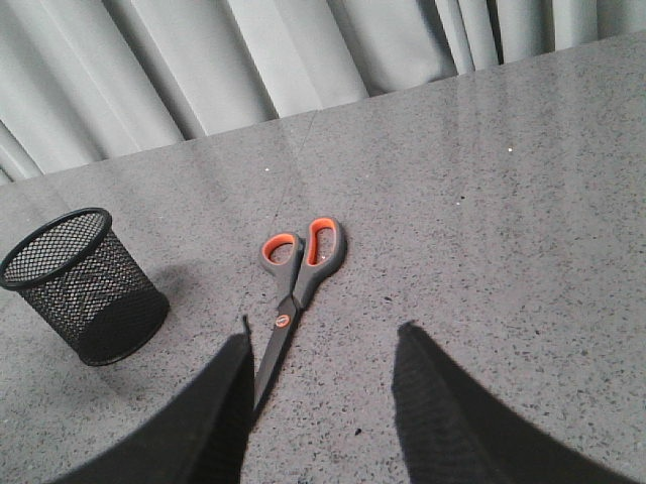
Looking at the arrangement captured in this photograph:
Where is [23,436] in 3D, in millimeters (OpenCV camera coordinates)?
(-222, 150, 364)

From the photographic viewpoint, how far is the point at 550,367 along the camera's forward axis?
0.272 m

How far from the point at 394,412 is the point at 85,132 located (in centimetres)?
70.4

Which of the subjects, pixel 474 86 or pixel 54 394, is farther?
pixel 474 86

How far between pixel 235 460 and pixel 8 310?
1.744 ft

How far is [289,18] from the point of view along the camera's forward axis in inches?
23.64

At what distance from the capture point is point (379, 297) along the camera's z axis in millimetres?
356

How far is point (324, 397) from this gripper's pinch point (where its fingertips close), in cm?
20.0

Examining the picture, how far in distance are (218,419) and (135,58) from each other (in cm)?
71.8

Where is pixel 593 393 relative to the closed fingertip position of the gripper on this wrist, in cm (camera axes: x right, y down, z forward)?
(13.4, 5.1, 13.6)

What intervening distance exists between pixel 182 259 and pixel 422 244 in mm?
239

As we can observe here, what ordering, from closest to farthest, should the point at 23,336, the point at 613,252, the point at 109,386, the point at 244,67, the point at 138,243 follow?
the point at 613,252 < the point at 109,386 < the point at 23,336 < the point at 138,243 < the point at 244,67

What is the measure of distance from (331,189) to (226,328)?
183 millimetres

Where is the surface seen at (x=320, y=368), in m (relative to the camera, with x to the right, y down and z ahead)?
(-0.004, 0.090, 0.323)

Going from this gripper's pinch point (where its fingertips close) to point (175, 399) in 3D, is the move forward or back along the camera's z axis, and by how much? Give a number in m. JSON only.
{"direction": "back", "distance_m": 0.034}

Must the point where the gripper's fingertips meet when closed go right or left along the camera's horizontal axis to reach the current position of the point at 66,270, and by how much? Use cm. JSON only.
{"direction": "left", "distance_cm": 18.6}

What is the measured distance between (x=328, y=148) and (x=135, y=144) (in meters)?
0.355

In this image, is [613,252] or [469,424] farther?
[613,252]

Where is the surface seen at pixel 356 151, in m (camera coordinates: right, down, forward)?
(0.033, -0.088, 0.544)

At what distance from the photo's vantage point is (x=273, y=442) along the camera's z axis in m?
0.292

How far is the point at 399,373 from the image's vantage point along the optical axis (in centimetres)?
10.8

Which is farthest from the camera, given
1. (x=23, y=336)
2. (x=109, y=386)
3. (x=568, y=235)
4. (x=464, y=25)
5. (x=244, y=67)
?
(x=244, y=67)

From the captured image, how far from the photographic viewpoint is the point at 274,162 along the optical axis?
58.8cm

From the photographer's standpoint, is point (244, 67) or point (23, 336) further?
point (244, 67)

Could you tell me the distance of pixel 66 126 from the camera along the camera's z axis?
0.764m

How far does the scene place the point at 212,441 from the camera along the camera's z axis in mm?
74

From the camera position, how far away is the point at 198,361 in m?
0.366
